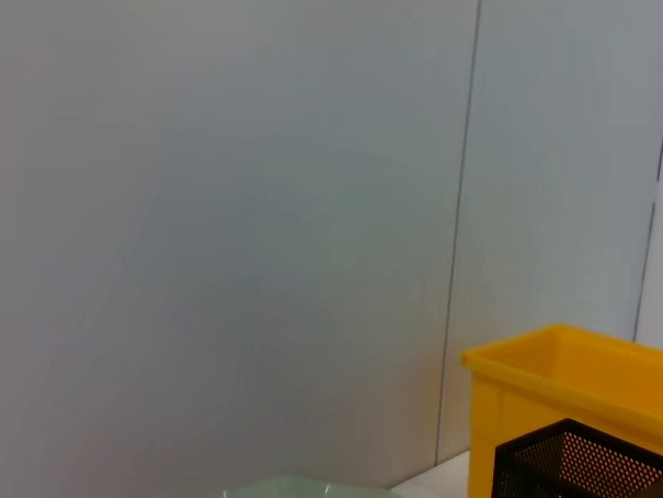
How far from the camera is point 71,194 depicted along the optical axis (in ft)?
1.013

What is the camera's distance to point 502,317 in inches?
23.33

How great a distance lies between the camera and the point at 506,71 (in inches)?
20.92

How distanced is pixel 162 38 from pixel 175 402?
191 millimetres

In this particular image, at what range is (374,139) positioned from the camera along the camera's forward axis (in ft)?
1.437

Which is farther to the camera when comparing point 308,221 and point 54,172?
point 308,221

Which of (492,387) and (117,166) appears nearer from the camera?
(117,166)

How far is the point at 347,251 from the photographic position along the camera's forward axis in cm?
44.0

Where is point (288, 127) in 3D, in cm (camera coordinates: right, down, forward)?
(-2.5, -7.0, 38.7)

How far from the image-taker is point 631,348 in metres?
0.533

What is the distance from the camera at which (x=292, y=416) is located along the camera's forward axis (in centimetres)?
42.9

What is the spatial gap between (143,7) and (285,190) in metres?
0.127

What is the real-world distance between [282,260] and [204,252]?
2.16 inches

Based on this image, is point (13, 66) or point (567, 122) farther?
point (567, 122)

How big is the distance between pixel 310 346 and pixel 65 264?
171 millimetres

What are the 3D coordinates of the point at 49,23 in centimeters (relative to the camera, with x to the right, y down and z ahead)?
(-12.1, -9.7, 28.9)

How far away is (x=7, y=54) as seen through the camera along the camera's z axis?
0.919ft
